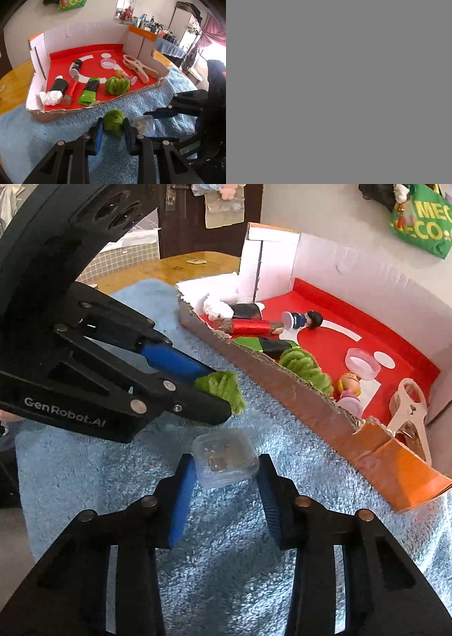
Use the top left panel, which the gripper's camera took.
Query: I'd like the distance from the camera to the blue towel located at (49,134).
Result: 9.8 cm
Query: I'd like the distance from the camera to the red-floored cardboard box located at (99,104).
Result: 10.0 cm
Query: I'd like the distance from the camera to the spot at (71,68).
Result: 16.5 cm
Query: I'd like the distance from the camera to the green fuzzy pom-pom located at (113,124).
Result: 10.5 cm
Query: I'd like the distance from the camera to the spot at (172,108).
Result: 13.1 cm
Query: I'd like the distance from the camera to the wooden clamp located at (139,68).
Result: 19.6 cm
